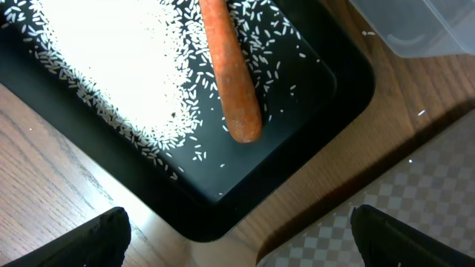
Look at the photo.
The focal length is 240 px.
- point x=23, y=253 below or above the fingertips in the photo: below
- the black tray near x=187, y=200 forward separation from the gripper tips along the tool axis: 97 mm
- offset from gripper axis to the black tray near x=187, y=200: 46 mm to the left, 77 mm down
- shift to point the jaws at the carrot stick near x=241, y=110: 2 mm to the right, 8 mm up
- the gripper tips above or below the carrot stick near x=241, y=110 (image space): below
